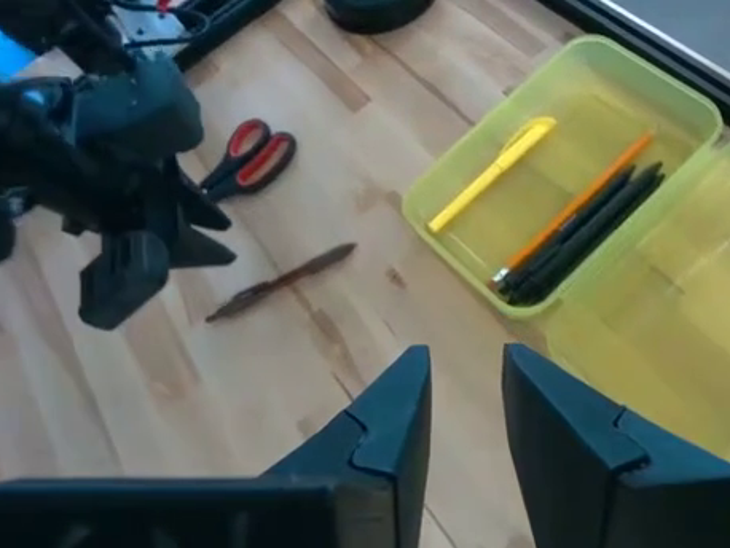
Input: How far should the fingers shift up or down, in the wrist frame, to be in line with the orange pencil?
Output: up: 0.9 cm
Input: Give the up/down error between the gripper's forward axis and the yellow pen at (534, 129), measured in the wrist camera view.
Output: up: 2.5 cm
Input: Along the viewing direction, how far away is the yellow pen?
Output: approximately 42.3 cm
Input: How far does the hand need to go straight ahead to be even with the orange pencil?
Output: approximately 31.6 cm
Input: Tell me the sideways distance I'd have to cover to line up with the yellow pen.
Output: right: 7.6 cm
